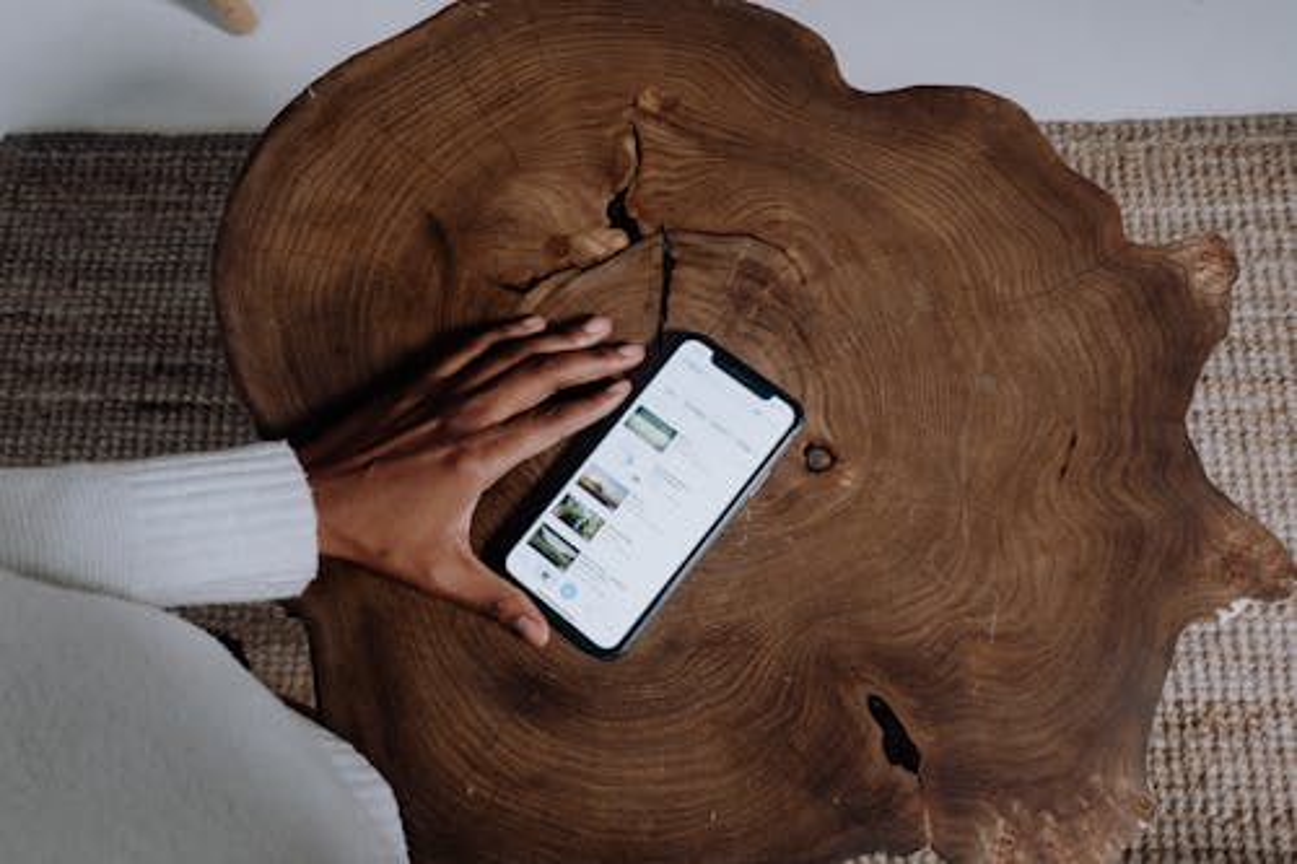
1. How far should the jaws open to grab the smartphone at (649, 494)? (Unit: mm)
73 mm
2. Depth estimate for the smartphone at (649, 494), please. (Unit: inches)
36.5 in
